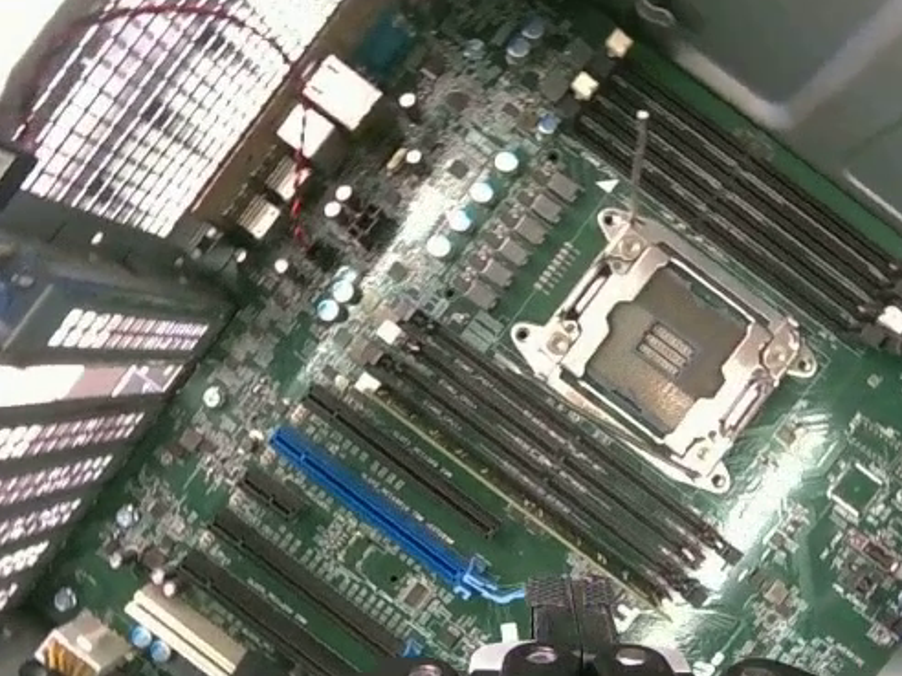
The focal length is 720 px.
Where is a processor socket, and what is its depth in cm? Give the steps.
Position in the image: (660, 348)
Opposite edges: (577, 285), (753, 415)
Apparent span = √((753 − 577)² + (415 − 285)²) = 219 px
Actual span ≈ 8.3 cm
Depth = focal length × actual span / apparent span = 720 × 8.3 / 219 = 27.3 cm
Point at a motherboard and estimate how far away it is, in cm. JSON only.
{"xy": [587, 339], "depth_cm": 27.5}
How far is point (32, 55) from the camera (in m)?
0.137
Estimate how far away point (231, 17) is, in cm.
20.1
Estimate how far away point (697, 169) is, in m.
0.280
